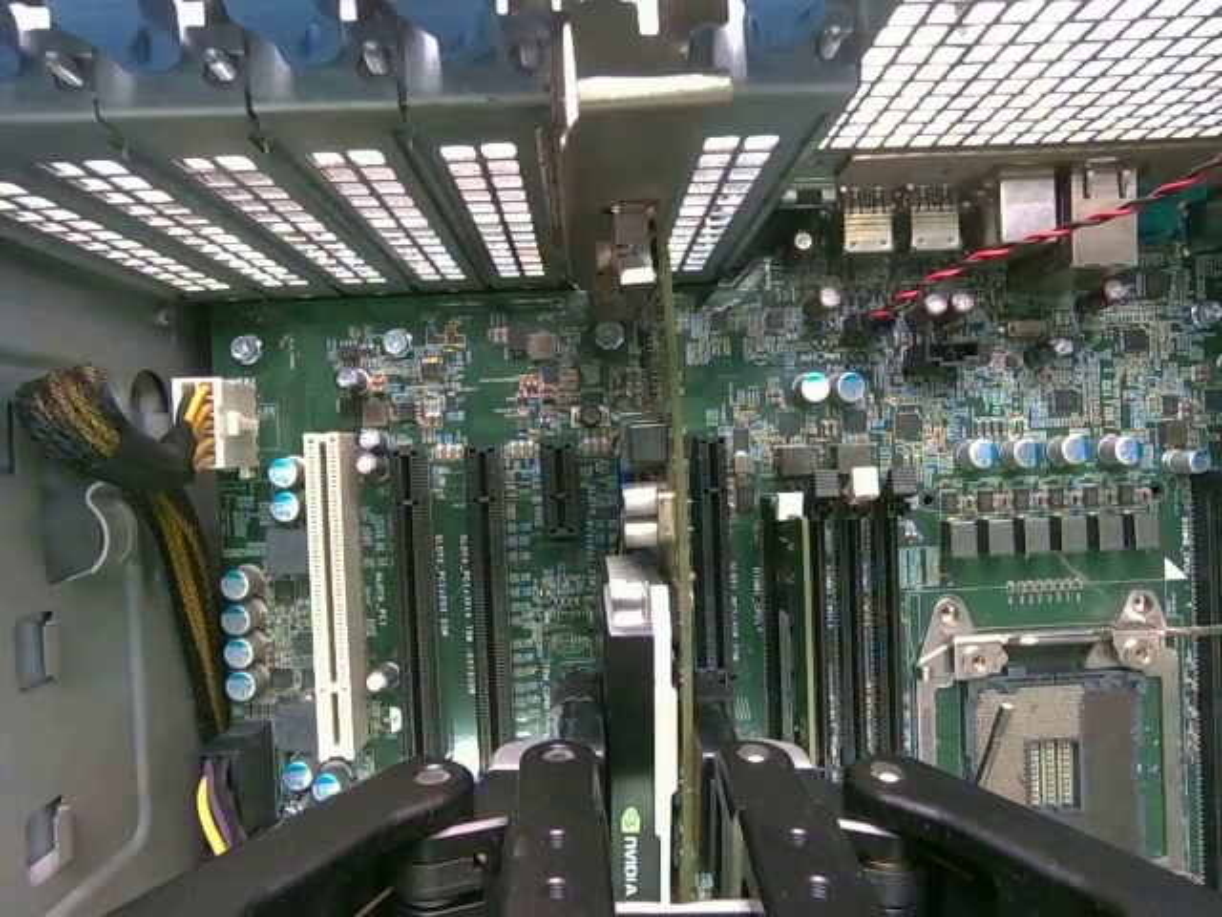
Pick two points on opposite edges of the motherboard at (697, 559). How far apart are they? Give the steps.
Real span ≈ 27.6 cm
Edge pixels: (224, 559), (1196, 559)
Span in pixels = 1196 − 224 = 972 px
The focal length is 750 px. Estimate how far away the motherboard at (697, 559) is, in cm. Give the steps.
Distance = focal length × real span / span in pixels = 750 × 27.6 / 972 = 21.3 cm
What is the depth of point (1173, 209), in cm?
20.6
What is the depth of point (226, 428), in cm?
18.7
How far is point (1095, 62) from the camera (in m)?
0.14
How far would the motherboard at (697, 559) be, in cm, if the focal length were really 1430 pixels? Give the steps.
Distance = focal length × real span / span in pixels = 1430 × 27.6 / 972 = 40.6 cm
